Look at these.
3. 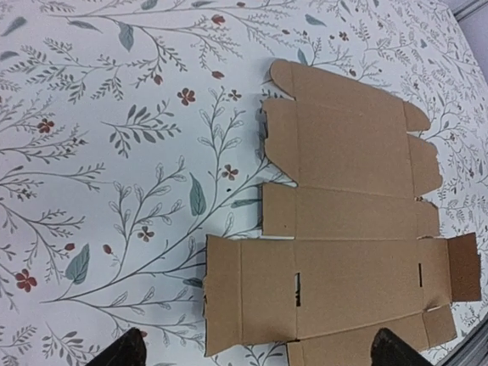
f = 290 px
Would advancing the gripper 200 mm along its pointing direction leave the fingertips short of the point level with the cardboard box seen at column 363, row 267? no
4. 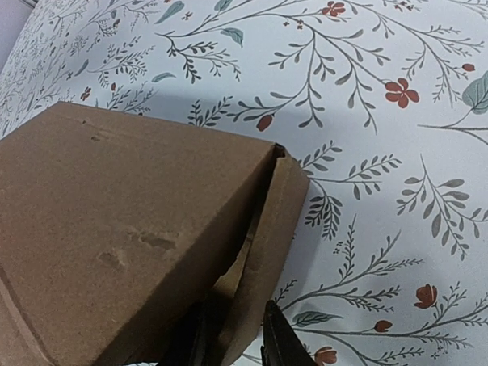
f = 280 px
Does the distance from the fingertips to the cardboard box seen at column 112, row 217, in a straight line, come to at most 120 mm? yes
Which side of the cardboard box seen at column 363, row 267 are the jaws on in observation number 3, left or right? left
